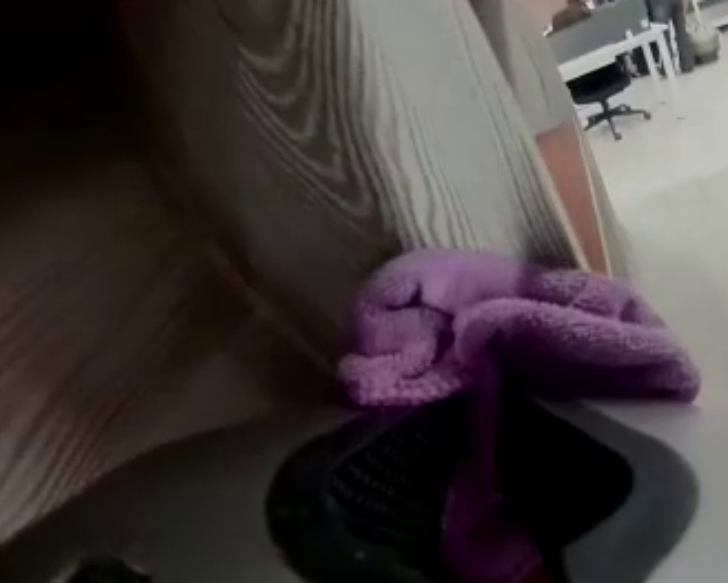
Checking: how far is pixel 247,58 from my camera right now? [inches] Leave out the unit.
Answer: 3.2
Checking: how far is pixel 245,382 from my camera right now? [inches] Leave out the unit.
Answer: 5.8
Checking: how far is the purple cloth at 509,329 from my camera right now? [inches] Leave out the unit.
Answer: 3.6
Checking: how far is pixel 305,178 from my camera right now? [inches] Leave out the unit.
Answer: 3.9
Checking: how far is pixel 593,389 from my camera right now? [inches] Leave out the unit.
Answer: 3.4
